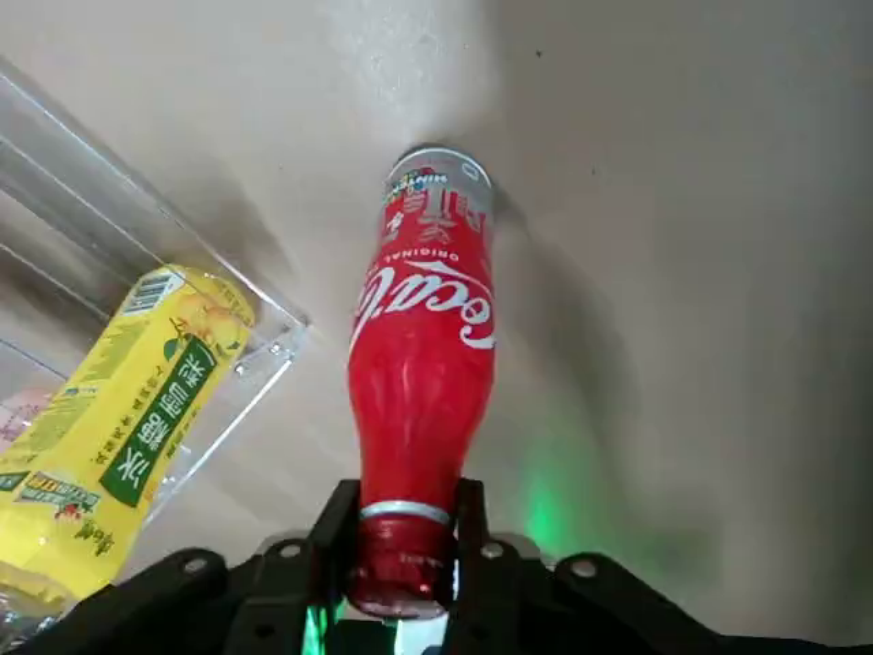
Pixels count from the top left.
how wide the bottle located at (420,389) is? 1.7 inches
